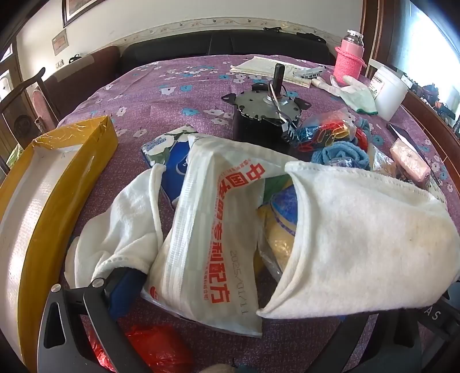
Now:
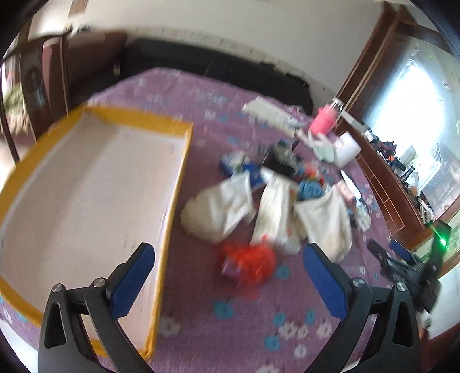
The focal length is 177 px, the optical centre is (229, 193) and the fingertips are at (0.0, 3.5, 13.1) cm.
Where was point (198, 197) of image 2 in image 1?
[79, 237]
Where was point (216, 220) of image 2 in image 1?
[78, 281]
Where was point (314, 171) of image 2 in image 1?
[339, 121]
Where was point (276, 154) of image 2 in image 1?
[239, 106]
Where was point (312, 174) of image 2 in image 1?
[336, 127]
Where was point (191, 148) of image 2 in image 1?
[119, 146]
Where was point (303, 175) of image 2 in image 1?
[317, 135]
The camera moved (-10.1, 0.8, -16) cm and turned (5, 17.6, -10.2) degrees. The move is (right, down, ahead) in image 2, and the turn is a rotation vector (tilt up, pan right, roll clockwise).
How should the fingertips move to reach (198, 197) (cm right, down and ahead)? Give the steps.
Match in image 1: (79, 237)
Lens distortion: too large to triangulate
Estimated depth ≈ 21.7 cm
Right of the camera = (x − centre x) × depth ÷ focal length = (198 − 229) × 21.7 ÷ 177 = -3.8 cm
Down from the camera = (y − centre y) × depth ÷ focal length = (197 − 193) × 21.7 ÷ 177 = 0.5 cm
Offset = (right, down, depth) − fingertips = (-3.8, 0.5, 21.7) − (0.0, 3.5, 13.1) = (-3.8, -3.0, 8.6) cm
If I closed now, would that point be between the fingertips? no
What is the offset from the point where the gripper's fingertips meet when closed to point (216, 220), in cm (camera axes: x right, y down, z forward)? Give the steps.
Match in image 1: (78, 281)
Lens distortion: too large to triangulate
Estimated depth ≈ 19.4 cm
Right of the camera = (x − centre x) × depth ÷ focal length = (216 − 229) × 19.4 ÷ 177 = -1.4 cm
Down from the camera = (y − centre y) × depth ÷ focal length = (220 − 193) × 19.4 ÷ 177 = 3.0 cm
Offset = (right, down, depth) − fingertips = (-1.4, 3.0, 19.4) − (0.0, 3.5, 13.1) = (-1.4, -0.5, 6.3) cm
If I closed now, would that point be between the fingertips? no
